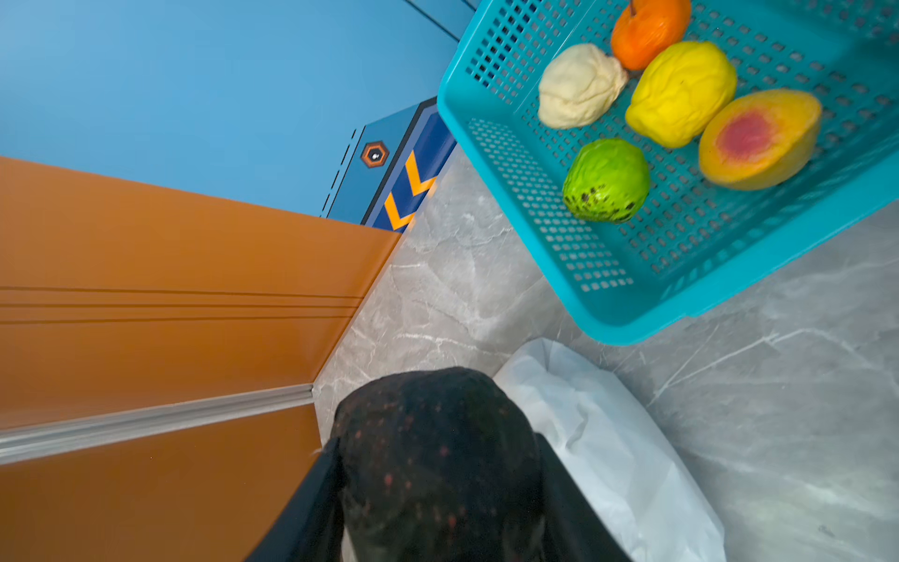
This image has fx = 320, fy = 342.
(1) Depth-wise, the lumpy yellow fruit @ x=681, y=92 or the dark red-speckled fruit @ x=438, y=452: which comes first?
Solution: The dark red-speckled fruit
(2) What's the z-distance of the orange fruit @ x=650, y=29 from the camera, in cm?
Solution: Approx. 28.0 cm
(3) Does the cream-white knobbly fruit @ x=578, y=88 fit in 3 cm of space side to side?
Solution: No
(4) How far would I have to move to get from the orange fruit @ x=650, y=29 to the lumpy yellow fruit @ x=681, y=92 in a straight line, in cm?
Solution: Approx. 8.3 cm
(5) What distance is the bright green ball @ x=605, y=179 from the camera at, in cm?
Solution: Approx. 27.5 cm
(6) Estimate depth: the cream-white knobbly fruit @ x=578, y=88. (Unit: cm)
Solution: Approx. 30.7 cm
